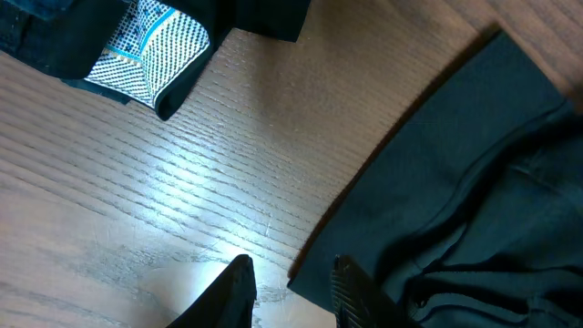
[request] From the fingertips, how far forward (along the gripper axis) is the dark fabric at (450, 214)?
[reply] Around 0.095m to go.
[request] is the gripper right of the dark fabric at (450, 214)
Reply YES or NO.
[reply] NO
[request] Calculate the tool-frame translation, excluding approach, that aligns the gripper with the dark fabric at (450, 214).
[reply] You'd move 0.107m to the right and 0.046m down.
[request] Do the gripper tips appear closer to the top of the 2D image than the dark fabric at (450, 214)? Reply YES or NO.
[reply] NO.
